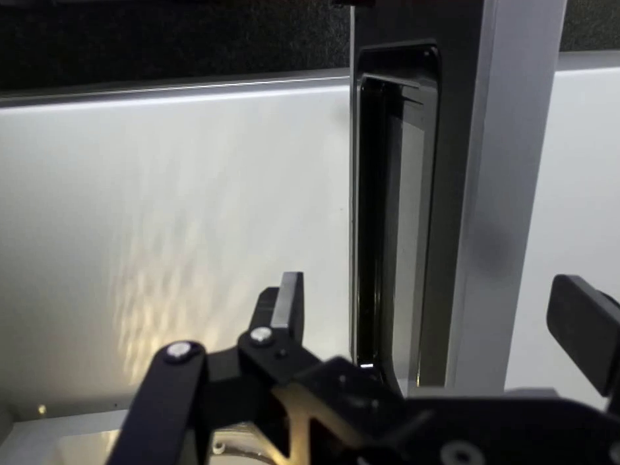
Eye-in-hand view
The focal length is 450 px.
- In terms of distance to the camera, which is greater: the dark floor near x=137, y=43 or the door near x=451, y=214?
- the dark floor
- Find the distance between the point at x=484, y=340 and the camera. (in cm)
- 18 cm
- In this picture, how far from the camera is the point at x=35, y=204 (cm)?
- 41 cm
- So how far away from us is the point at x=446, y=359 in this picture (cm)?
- 18 cm
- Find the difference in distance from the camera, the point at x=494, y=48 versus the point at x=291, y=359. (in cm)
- 3 cm
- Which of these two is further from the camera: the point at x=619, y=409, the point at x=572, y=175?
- the point at x=572, y=175
